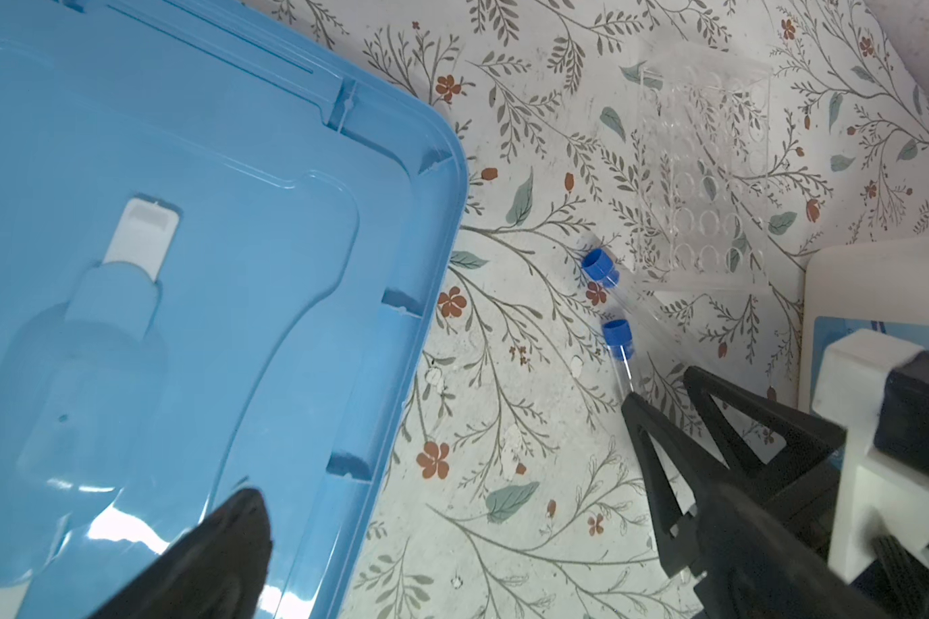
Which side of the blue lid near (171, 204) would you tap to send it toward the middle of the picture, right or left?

left

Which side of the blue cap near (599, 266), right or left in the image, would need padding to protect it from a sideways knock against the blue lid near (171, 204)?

left

